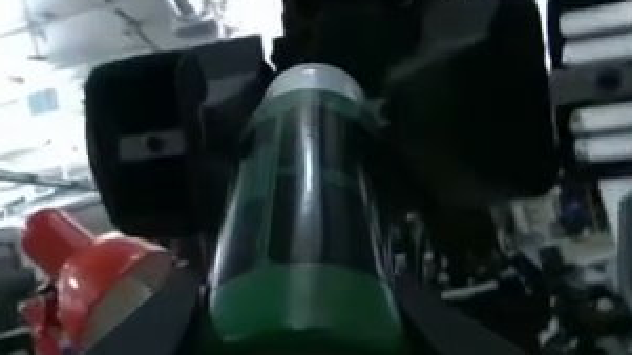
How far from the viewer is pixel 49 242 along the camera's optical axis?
637 mm

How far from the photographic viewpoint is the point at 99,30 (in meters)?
4.423

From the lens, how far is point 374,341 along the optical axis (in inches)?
3.39

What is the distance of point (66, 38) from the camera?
4.406 metres

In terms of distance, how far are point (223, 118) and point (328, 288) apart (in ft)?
0.435

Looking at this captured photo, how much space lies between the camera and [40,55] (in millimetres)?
4476

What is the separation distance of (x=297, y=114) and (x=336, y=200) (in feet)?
0.100

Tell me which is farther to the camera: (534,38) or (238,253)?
(534,38)

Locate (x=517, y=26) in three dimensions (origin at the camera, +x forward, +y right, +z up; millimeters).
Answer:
(202, 56, 42)

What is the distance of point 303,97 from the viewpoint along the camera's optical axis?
0.143 m

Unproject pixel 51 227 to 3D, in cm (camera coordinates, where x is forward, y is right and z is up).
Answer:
(64.7, -26.3, -5.0)

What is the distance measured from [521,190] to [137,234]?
132 millimetres

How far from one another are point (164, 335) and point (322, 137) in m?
0.058

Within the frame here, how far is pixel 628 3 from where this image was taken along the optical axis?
216 mm

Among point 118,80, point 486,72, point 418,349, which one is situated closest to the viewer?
point 418,349

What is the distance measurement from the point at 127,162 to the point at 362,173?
0.139m

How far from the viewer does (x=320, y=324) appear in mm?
86

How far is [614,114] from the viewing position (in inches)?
8.69

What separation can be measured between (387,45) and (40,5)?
13.763ft

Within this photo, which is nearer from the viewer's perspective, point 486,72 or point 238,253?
point 238,253

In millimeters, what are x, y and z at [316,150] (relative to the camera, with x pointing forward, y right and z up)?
(124, 0, 5)

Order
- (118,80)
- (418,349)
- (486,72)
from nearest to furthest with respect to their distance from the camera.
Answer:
(418,349) → (486,72) → (118,80)

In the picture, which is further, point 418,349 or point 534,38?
point 534,38
